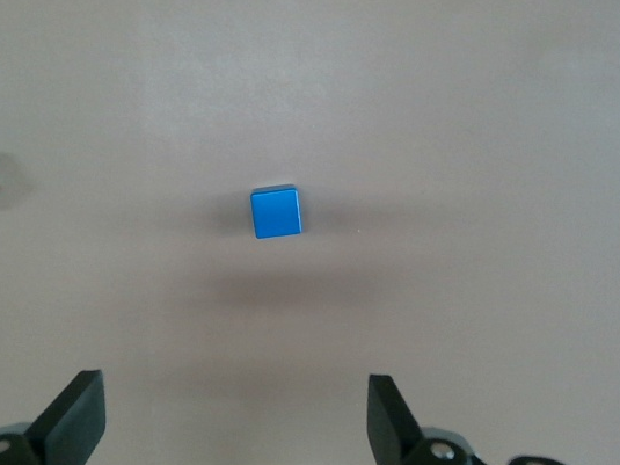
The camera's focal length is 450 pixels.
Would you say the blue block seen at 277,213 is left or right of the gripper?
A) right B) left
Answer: A
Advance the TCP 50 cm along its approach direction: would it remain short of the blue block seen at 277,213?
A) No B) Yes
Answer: A
